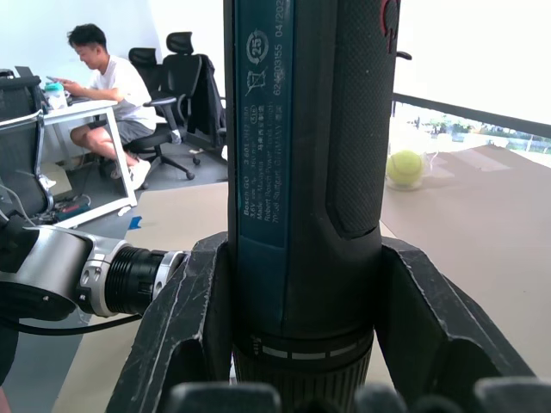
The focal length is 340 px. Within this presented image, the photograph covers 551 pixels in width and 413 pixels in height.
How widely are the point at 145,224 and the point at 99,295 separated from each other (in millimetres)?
285

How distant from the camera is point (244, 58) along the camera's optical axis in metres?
0.065

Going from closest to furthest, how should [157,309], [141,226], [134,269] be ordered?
[157,309]
[134,269]
[141,226]

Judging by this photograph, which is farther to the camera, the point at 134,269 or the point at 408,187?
the point at 408,187

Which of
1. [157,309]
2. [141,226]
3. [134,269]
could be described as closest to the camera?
[157,309]

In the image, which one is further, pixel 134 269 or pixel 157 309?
pixel 134 269

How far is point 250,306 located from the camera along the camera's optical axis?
0.079m

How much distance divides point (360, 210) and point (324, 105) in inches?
0.89

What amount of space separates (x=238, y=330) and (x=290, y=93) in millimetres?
57

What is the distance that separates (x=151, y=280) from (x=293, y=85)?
0.249m

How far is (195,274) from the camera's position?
0.225 feet

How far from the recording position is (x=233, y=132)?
0.230 feet

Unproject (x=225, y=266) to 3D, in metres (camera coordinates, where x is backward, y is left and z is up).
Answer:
(-0.081, 0.012, -0.015)

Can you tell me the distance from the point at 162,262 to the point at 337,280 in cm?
23.3

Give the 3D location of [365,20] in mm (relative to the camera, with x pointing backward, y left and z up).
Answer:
(-61, -16, 33)

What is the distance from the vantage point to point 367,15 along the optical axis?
0.060 metres

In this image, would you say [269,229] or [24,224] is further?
[24,224]

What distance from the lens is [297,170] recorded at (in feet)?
0.213

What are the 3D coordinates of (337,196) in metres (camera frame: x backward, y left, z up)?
(-0.067, -0.012, 0.001)

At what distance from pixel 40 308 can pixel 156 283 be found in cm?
9.6

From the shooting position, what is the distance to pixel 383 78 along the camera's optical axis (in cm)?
6.5

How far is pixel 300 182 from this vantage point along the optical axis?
66 mm

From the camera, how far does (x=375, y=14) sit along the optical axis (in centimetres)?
6.1
